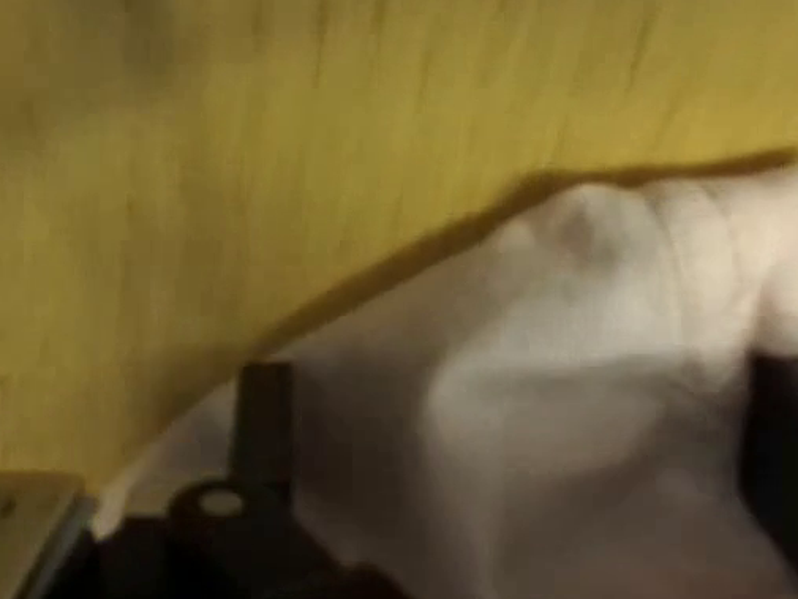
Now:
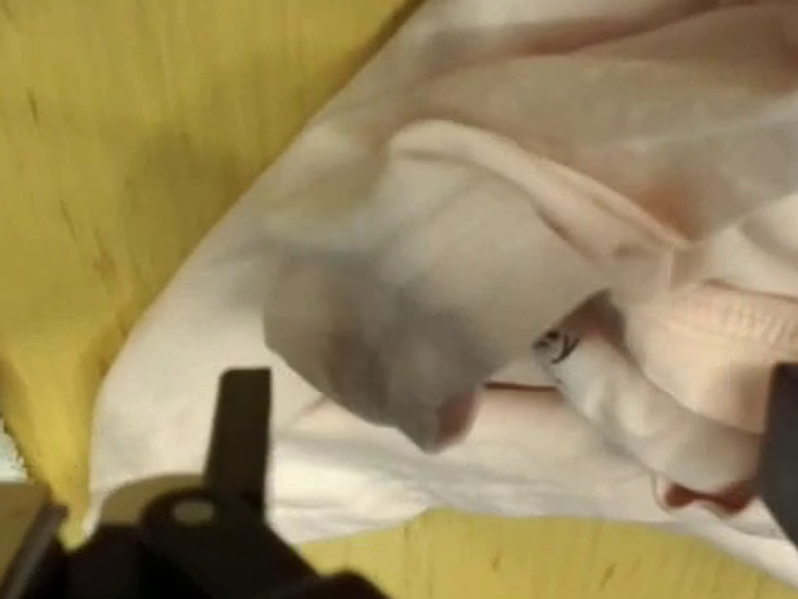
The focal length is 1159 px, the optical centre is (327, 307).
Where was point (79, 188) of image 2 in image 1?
out of view
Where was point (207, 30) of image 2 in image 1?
out of view
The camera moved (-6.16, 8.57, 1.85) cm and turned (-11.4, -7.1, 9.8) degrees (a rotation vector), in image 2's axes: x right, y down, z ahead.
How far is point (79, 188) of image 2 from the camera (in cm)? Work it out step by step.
In image 1: out of view, so can't triangulate
Depth: about 24.5 cm
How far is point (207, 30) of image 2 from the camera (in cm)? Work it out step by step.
In image 1: out of view, so can't triangulate
Depth: about 21.6 cm
